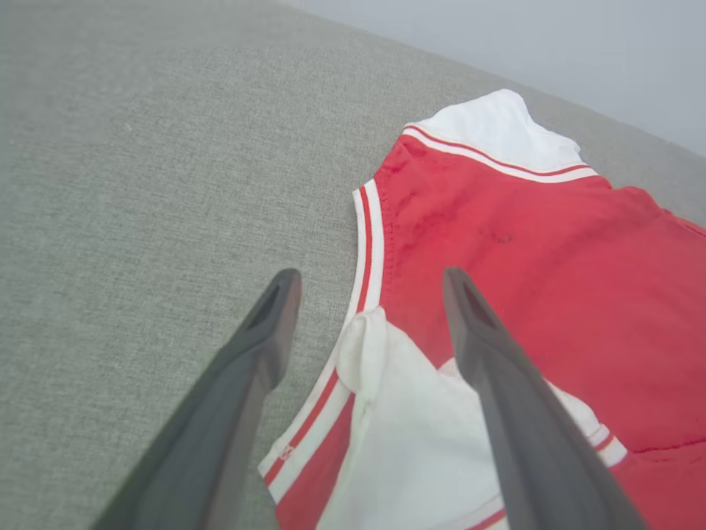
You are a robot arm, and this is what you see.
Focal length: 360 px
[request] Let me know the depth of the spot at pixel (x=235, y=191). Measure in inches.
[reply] Roughly 8.4 inches.
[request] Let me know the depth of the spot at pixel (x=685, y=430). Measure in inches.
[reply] Roughly 7.6 inches.
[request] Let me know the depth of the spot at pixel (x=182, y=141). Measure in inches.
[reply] Roughly 8.9 inches.
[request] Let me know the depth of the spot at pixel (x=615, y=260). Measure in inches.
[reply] Roughly 9.8 inches.
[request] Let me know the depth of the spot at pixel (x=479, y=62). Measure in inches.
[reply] Roughly 21.6 inches.
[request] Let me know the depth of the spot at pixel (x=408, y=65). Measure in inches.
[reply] Roughly 13.8 inches.
